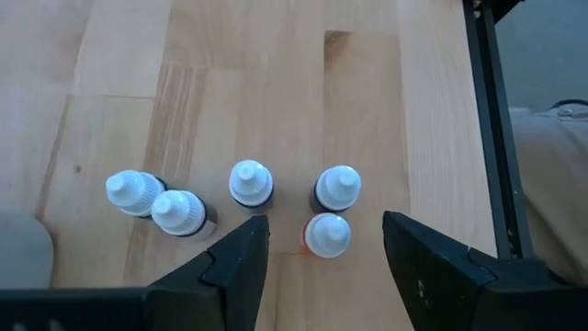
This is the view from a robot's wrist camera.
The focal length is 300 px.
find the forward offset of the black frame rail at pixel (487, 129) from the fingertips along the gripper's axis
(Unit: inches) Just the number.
2.8
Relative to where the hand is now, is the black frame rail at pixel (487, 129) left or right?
right
